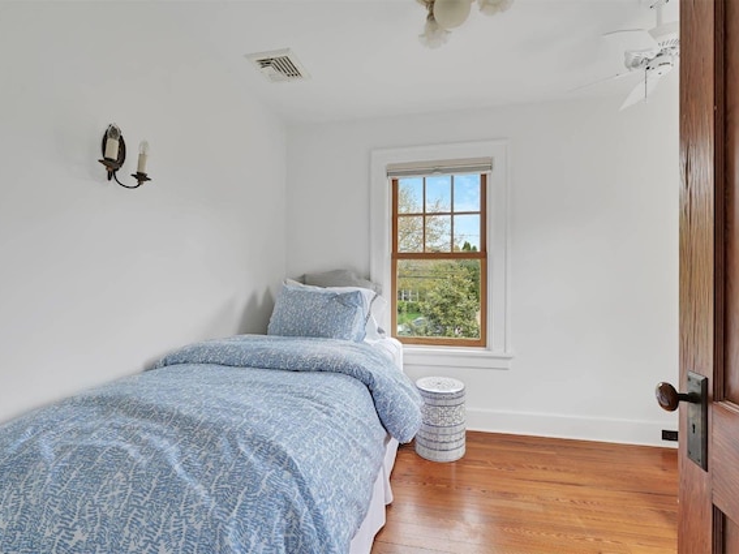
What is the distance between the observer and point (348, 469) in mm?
1014

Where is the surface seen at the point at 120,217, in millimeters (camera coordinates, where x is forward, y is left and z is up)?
(1562, 1088, 264)

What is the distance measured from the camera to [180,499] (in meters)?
0.73

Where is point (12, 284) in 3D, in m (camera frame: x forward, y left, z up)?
(1.20, 1.18, -0.03)

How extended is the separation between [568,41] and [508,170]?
83 cm

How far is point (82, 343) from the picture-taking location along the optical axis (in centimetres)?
143

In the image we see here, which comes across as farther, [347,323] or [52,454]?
[347,323]

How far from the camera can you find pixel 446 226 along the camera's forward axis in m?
2.70

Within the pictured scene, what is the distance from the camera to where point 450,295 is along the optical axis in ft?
8.83

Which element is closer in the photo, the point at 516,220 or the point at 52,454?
the point at 52,454

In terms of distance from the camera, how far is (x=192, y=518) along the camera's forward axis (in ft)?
2.27

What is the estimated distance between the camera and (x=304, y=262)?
116 inches

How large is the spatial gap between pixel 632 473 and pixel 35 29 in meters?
3.46

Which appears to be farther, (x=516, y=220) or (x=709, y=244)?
(x=516, y=220)

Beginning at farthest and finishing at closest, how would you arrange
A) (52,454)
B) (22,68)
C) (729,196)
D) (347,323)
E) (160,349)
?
(347,323) > (160,349) > (22,68) > (52,454) > (729,196)

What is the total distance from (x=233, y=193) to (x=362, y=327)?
125 cm

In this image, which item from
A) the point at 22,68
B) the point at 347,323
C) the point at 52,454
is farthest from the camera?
the point at 347,323

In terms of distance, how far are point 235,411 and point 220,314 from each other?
1297mm

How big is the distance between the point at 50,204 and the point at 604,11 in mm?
2559

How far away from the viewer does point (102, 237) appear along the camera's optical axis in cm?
149

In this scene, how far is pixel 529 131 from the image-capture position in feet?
8.08

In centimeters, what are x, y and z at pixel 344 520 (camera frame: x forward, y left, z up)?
(89, 6, -63)

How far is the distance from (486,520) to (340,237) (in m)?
2.09
